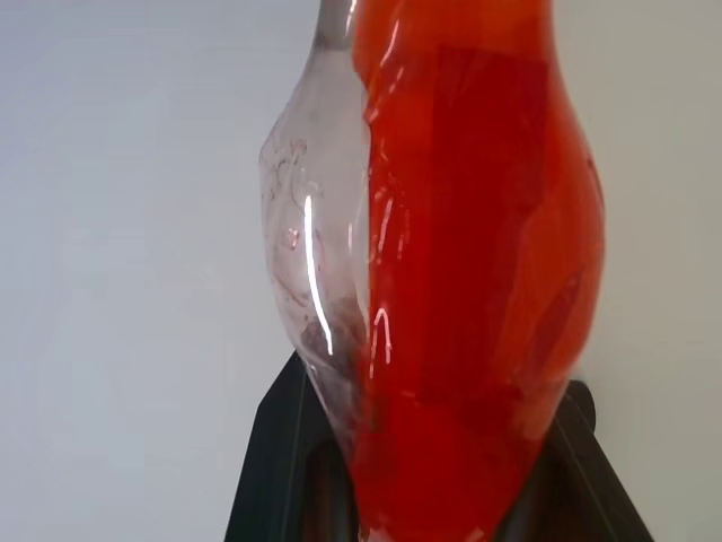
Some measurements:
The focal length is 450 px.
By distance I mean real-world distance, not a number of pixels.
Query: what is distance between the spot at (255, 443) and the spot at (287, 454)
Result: 0.005 metres
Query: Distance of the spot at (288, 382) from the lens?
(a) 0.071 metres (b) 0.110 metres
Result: (a)
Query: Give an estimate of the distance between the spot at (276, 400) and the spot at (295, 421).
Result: 0.006 metres
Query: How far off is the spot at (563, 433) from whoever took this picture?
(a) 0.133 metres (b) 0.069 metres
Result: (b)
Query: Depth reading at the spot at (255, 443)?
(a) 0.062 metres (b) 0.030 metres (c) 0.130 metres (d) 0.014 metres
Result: (a)
